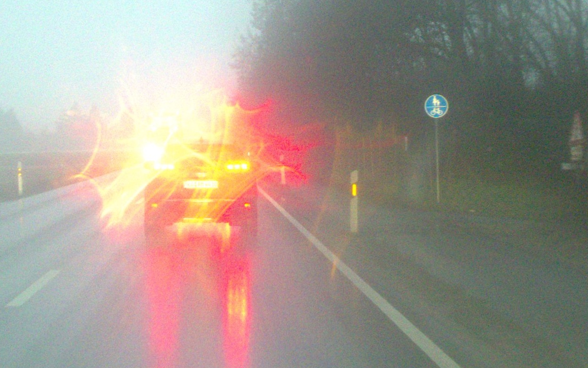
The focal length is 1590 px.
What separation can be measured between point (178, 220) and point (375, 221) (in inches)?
191

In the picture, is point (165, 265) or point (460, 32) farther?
point (460, 32)

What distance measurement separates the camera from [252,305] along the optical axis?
2339cm

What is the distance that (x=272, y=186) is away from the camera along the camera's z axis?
76.8 ft

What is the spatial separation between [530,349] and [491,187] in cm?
3117

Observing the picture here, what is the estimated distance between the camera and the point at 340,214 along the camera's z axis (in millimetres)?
27343

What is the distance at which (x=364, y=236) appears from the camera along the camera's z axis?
27089 millimetres

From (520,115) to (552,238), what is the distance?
1734cm

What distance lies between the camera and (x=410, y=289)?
17532mm

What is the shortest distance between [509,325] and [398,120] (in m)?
27.3

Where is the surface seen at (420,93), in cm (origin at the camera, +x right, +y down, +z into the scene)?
(329, -233, 4140)

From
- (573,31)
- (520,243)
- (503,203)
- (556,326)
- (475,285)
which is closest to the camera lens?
(556,326)

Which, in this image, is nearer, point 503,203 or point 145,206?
point 145,206

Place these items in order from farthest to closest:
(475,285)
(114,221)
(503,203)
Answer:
(503,203) → (114,221) → (475,285)

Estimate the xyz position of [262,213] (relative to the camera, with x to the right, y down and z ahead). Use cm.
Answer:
(-47, 43, 2345)

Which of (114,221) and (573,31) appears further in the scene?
(573,31)

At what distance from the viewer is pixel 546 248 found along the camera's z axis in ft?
85.0

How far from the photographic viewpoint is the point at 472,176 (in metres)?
41.5

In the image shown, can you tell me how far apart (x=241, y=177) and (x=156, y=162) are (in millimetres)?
1272

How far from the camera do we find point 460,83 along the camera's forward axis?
41.4 metres

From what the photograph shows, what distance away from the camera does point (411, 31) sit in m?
41.3

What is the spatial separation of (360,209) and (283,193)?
12.9 ft

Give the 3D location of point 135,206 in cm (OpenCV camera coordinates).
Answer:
(-235, 34, 2344)
